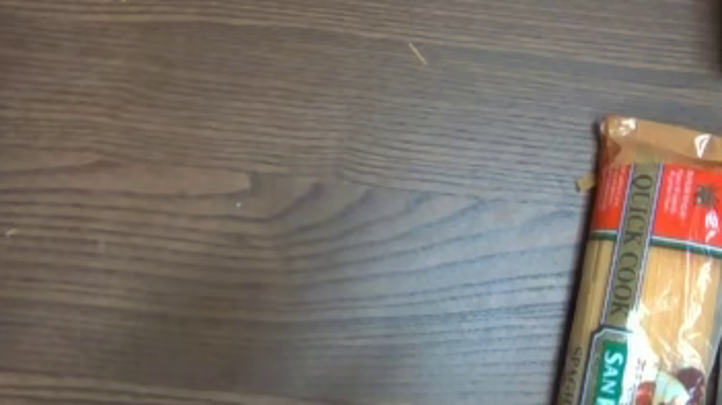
Operator: Let me check the distance from the spot at [264, 297] to the spot at [114, 132]. [mm] Tell me briefly.
Robot: Approximately 127 millimeters.
Operator: From where this photo was taken, how far away is the spot at [194, 114]? [mm] Tell me briefly.
Robot: Roughly 399 millimeters.
Operator: I need to know: is the spot at [400, 122] over 220 millimeters from the camera?
Robot: Yes
